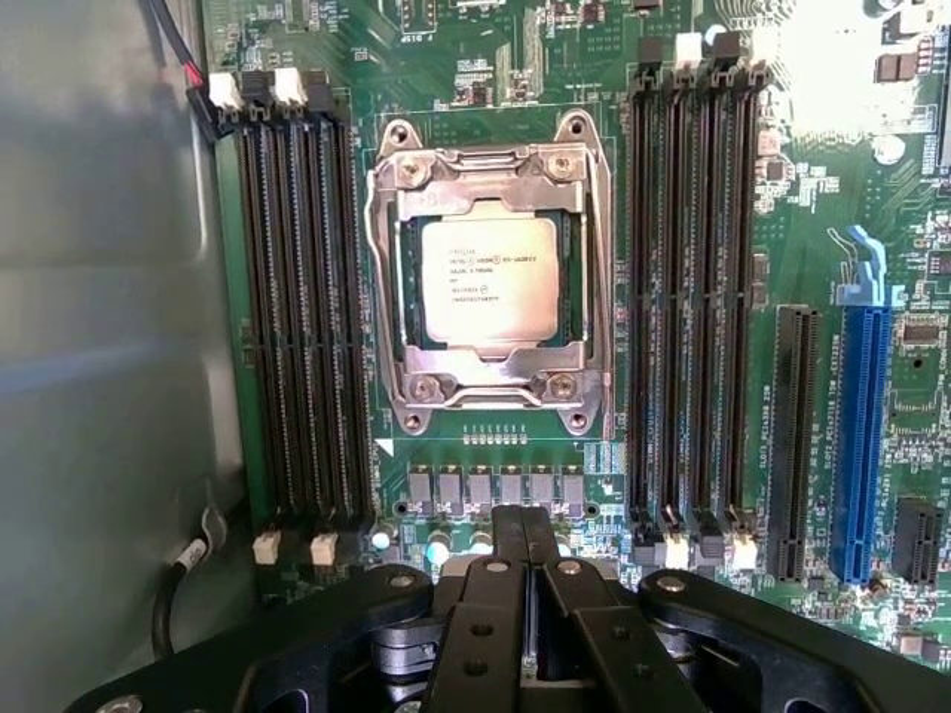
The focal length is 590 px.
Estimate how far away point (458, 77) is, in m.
0.183
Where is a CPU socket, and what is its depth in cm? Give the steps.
Position in the image: (491, 236)
Edge pixels: (487, 146), (492, 409)
Size in the image = sqrt((492 - 487)**2 + (409 - 146)**2) = 263 px
Physical size ~ 8.4 cm
Distance = focal length * physical size / size in the image = 590 * 8.4 / 263 = 18.8 cm
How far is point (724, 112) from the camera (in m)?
0.173
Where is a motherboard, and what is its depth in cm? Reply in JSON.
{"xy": [596, 260], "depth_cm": 18.4}
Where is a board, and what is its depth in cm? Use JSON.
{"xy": [477, 73], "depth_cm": 18.2}
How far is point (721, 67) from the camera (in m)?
0.163
